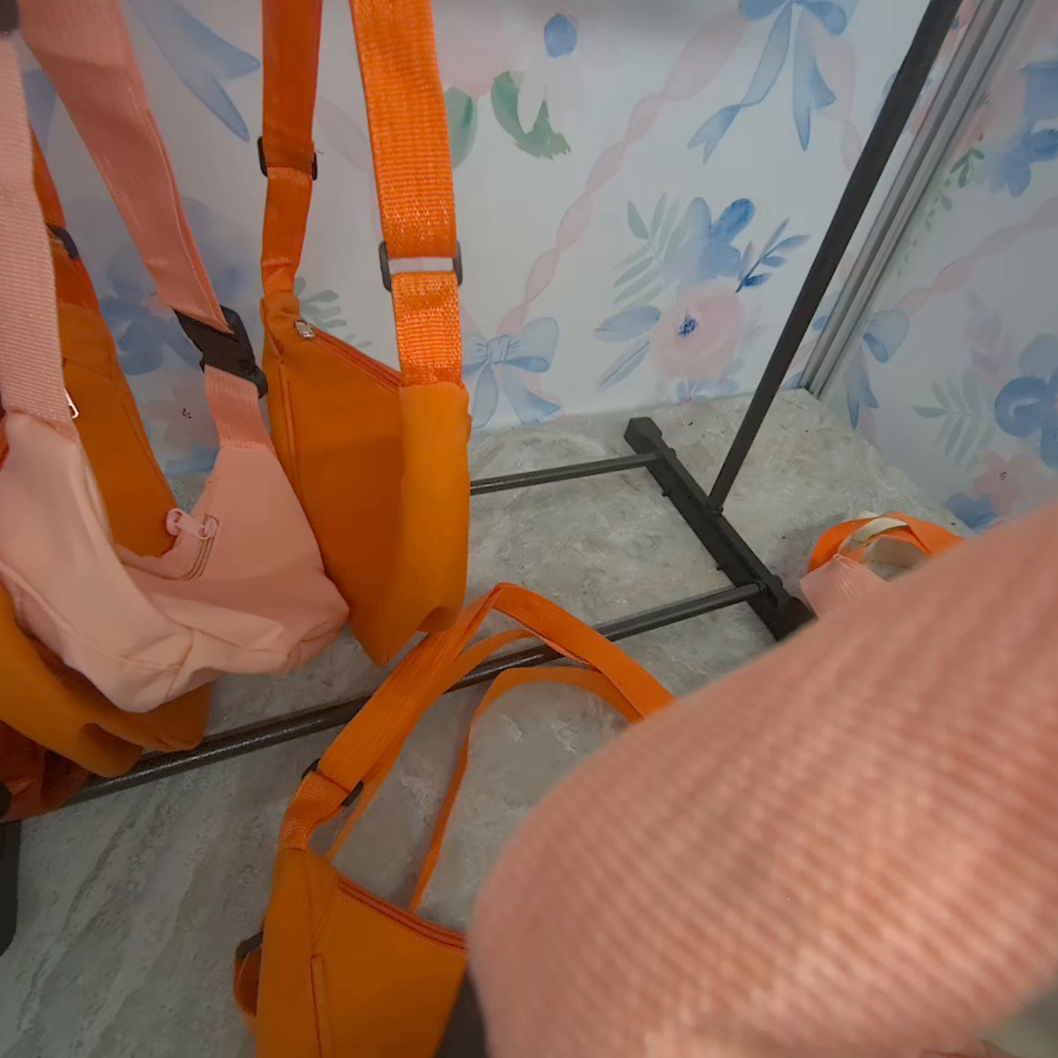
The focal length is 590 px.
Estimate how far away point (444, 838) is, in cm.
36.6
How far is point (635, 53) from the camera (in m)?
0.51
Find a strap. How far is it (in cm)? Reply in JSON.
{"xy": [400, 163], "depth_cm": 20.1}
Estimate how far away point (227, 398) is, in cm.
38.4
